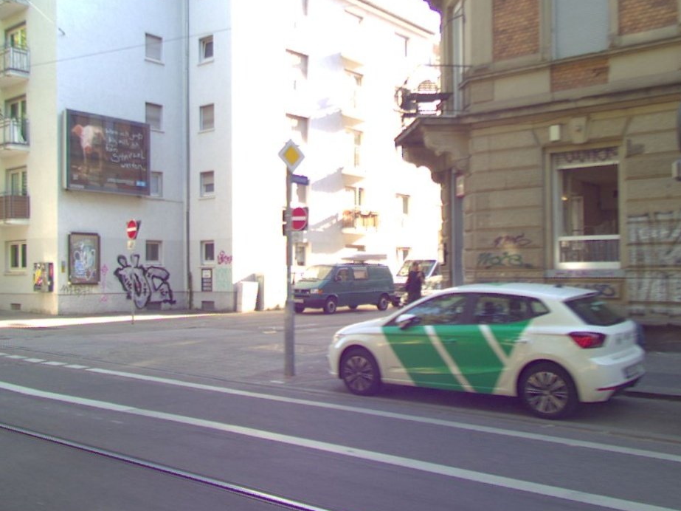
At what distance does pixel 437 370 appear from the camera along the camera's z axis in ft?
29.8

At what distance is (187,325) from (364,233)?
43.2 feet

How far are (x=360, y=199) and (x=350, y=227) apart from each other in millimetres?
2499

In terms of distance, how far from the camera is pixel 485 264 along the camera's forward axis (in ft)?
50.5

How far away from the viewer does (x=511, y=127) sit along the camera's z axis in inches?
596

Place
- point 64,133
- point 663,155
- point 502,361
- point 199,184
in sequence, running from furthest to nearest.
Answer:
point 199,184, point 64,133, point 663,155, point 502,361

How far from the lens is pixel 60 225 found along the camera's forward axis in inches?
1024

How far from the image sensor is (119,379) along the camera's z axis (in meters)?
10.9

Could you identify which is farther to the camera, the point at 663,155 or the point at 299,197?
the point at 299,197

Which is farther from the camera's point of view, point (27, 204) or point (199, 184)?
point (199, 184)

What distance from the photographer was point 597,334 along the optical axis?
8.03 m

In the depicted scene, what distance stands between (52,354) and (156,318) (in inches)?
476

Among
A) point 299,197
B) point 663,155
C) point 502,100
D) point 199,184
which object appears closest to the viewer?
point 663,155

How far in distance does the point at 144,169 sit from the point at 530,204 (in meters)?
18.0

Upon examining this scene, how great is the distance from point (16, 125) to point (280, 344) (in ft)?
54.4

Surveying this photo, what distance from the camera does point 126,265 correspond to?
92.7 ft

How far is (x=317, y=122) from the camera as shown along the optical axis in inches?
1303

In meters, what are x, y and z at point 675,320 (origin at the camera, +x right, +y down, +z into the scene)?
(5.83, 1.10, 13.24)

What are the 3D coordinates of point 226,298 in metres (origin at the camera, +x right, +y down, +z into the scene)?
(-4.52, 1.65, 28.89)

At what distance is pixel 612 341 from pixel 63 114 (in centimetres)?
2266

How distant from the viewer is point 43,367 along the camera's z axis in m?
12.4

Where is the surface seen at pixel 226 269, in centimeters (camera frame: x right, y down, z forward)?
(-454, 53, 2889)

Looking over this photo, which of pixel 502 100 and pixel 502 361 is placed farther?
pixel 502 100
